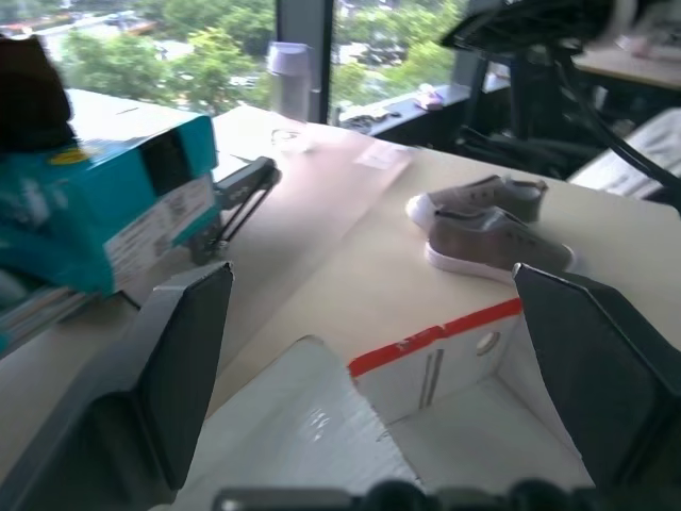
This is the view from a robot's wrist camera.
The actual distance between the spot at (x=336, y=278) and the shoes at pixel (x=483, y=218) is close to 16.6 centimeters.
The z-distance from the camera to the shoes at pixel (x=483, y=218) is 43.9 centimeters.
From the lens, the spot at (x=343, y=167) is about 59.0 centimeters away.
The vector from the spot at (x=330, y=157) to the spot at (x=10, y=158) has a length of 41.8 centimeters.
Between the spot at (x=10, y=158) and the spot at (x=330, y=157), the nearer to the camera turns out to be the spot at (x=10, y=158).
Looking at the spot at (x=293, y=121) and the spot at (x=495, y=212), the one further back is the spot at (x=293, y=121).
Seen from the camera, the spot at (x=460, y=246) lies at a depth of 43.0 centimeters.
